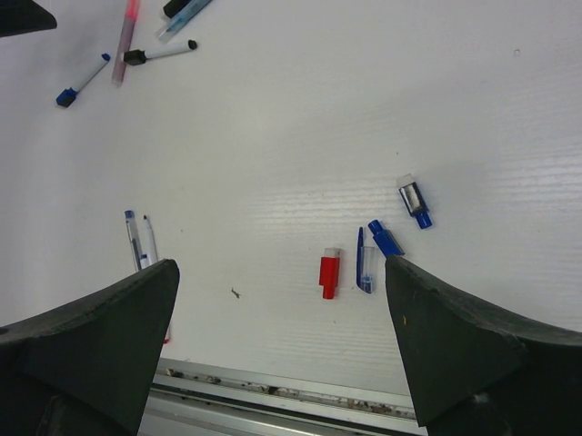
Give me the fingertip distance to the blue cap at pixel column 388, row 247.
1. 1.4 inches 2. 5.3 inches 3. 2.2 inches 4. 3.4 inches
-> 2
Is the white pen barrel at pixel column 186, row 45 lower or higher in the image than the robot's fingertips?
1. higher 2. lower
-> 1
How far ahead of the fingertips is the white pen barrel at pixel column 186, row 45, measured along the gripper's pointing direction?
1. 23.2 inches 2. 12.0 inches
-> 2
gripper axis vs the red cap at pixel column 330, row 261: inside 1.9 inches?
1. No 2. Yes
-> 1
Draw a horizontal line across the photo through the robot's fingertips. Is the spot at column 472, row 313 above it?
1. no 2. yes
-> 1
